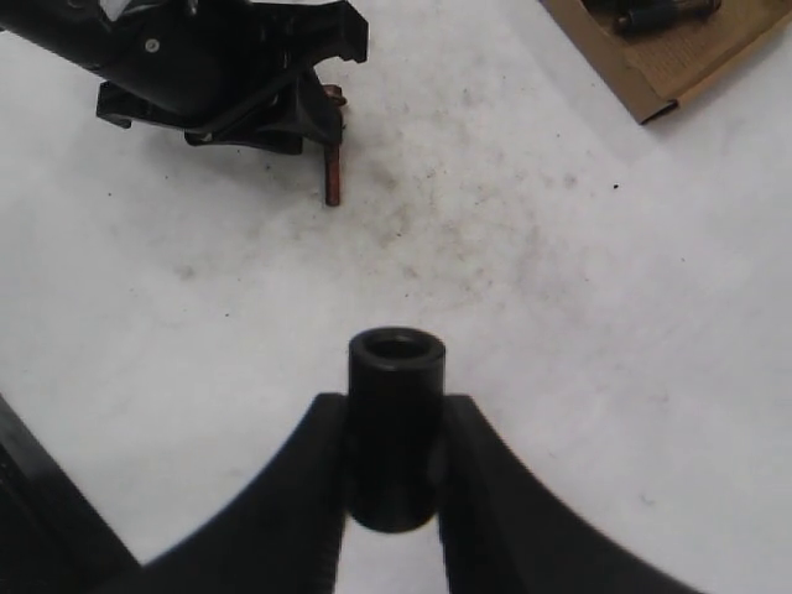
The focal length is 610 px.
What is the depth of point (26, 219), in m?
0.363
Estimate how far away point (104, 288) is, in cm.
36.3
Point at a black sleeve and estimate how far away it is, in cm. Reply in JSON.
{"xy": [394, 371], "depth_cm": 10.3}
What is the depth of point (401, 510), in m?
0.110
